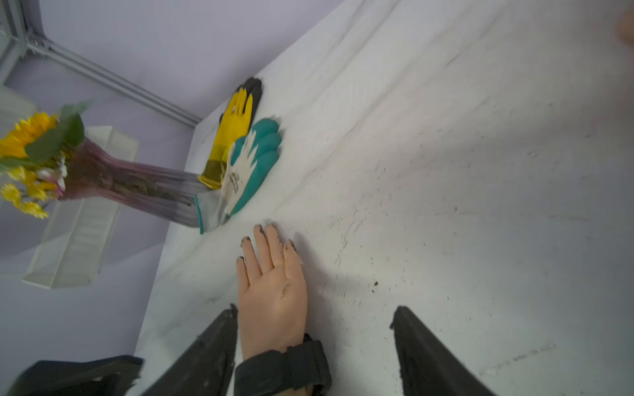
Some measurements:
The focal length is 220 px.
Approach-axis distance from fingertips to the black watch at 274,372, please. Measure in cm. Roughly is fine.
4 cm
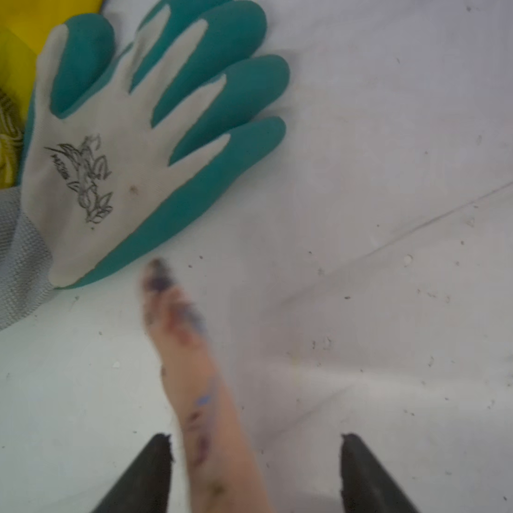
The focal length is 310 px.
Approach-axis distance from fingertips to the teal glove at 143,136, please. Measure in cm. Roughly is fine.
10 cm
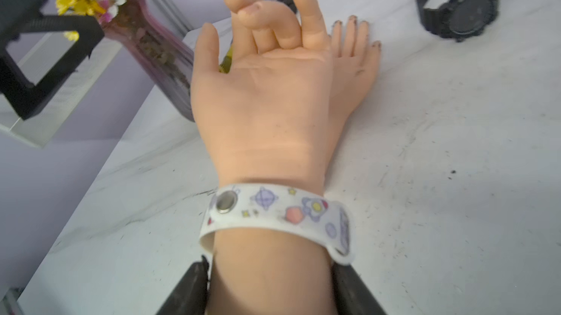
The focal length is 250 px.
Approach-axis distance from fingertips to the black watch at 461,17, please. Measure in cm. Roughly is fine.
24 cm
